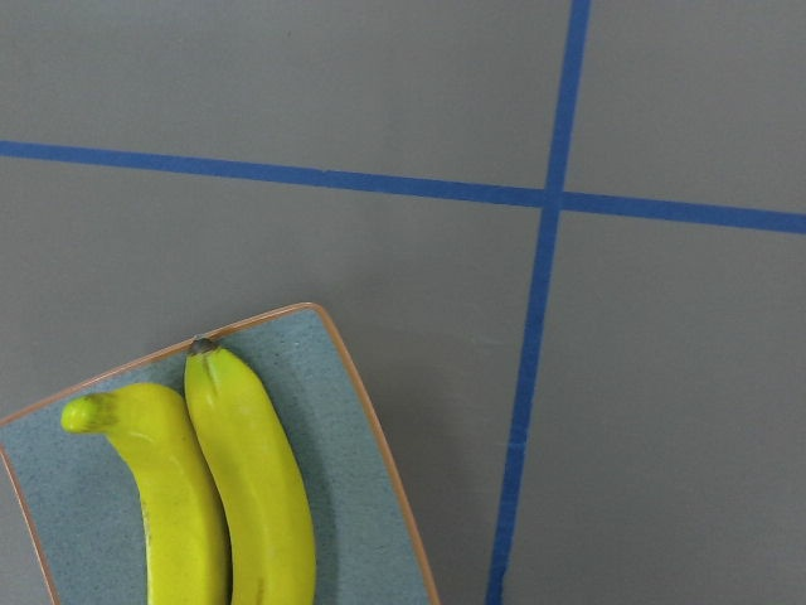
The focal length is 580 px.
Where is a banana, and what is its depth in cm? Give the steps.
Position in the image: (244, 444)
Opposite edges: (214, 480), (295, 461)
Span in the image = √((295 - 214)² + (480 - 461)²) = 83 px
Physical span ≈ 4.1 cm
Depth = focal length × physical span / span in the image = 580 × 4.1 / 83 = 28.7 cm
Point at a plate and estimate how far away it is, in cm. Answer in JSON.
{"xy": [73, 485], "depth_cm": 32.9}
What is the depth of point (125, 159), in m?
0.373
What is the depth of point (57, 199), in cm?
38.3
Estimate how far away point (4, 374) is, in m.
0.396
